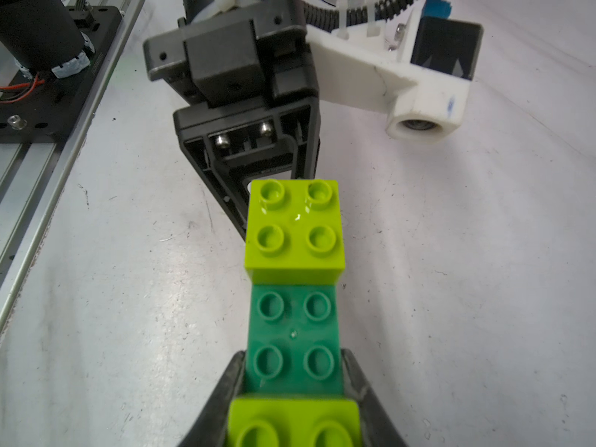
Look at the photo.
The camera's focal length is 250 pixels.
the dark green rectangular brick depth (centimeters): 8
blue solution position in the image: not in the image
